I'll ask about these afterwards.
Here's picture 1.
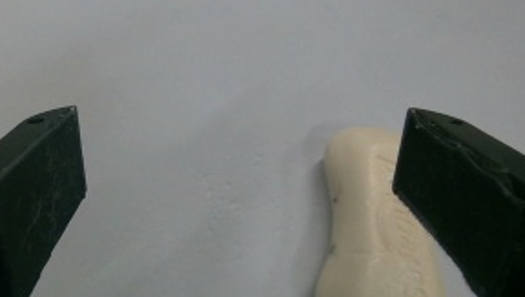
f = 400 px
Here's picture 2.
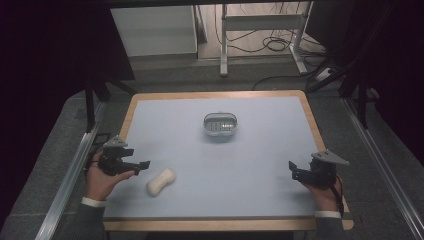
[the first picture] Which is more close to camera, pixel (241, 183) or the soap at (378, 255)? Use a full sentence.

In the comparison between pixel (241, 183) and the soap at (378, 255), the closer to the camera is the soap at (378, 255).

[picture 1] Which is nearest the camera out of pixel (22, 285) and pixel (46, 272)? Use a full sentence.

Looking at pixel (22, 285) and pixel (46, 272), the camera sits closer to pixel (22, 285).

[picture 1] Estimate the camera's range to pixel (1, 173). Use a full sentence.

The camera is separated from pixel (1, 173) by 6.4 cm.

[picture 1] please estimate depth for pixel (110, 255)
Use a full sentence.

Pixel (110, 255) sits 16.0 cm from the camera.

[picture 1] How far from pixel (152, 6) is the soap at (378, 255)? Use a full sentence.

The 3D distance between the soap at (378, 255) and pixel (152, 6) comes to 17.1 cm.

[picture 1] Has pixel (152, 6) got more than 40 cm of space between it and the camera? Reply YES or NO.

NO

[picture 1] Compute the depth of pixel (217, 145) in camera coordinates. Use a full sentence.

The z-distance from the camera to pixel (217, 145) is 19.1 cm.

